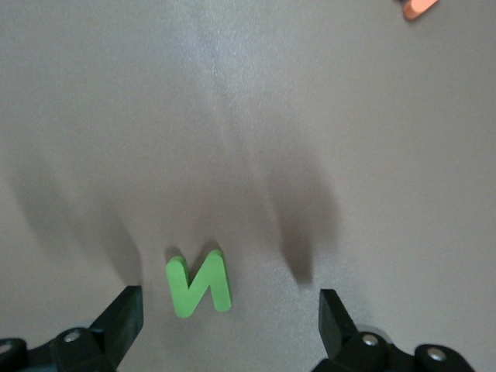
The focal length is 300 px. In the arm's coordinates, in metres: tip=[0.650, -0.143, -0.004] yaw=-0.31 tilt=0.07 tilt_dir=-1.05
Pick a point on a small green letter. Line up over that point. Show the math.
Small green letter: pixel (187, 294)
Where the gripper would land: (231, 302)
Error right in the image: about -0.023 m
Error up in the image: about 0.009 m
Image right, in the arm's axes = (cos(yaw), sin(yaw)) = (cos(-0.31), sin(-0.31)) = (0.952, -0.305)
Image up, in the arm's axes = (-sin(yaw), cos(yaw)) = (0.305, 0.952)
Move = error right * image right + error up * image up = -0.023 * (0.952, -0.305) + 0.009 * (0.305, 0.952) = (-0.019, 0.016) m
New position = tip + move = (0.650, -0.143) + (-0.019, 0.016) = (0.631, -0.127) m
Length of the move = sqrt((-0.019)^2 + 0.016^2) = 0.025 m
Lined up before the move (within 0.02 m)? 0.025 >= 0.02, so no
